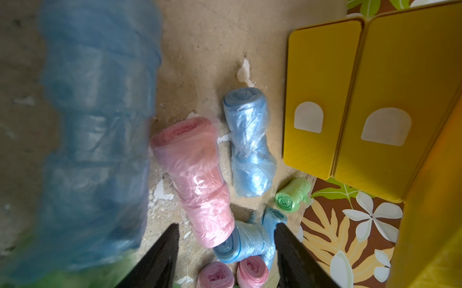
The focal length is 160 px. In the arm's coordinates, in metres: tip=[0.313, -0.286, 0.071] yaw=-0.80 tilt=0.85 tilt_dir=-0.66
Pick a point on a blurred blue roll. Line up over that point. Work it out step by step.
Blurred blue roll: at (95, 125)
Spot straight below the gripper: (200, 209)
Error right in the image ~ -0.043 m
Error up in the image ~ 0.065 m
Image right, in the arm's axes = (cos(yaw), sin(yaw)) = (cos(-0.80), sin(-0.80)) = (0.697, -0.717)
Image up, in the arm's axes = (-sin(yaw), cos(yaw)) = (0.717, 0.697)
Move = error right * image right + error up * image up = -0.043 * (0.697, -0.717) + 0.065 * (0.717, 0.697) = (0.017, 0.076) m
Target = tip + move = (0.313, -0.286) + (0.017, 0.076) = (0.330, -0.210) m
Length of the move = sqrt(0.017**2 + 0.076**2) = 0.078 m
Lined up already (within 0.02 m)? 0.078 >= 0.02, so no
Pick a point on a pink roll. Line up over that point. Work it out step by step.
Pink roll: at (197, 174)
Spot straight below the gripper: (200, 209)
Error right in the image ~ 0.000 m
Error up in the image ~ 0.026 m
Image right, in the arm's axes = (cos(yaw), sin(yaw)) = (cos(-0.80), sin(-0.80)) = (0.697, -0.717)
Image up, in the arm's axes = (-sin(yaw), cos(yaw)) = (0.717, 0.697)
Move = error right * image right + error up * image up = 0.000 * (0.697, -0.717) + 0.026 * (0.717, 0.697) = (0.019, 0.018) m
Target = tip + move = (0.313, -0.286) + (0.019, 0.018) = (0.332, -0.268) m
Length of the move = sqrt(0.019**2 + 0.018**2) = 0.026 m
Lined up already (within 0.02 m)? 0.026 >= 0.02, so no
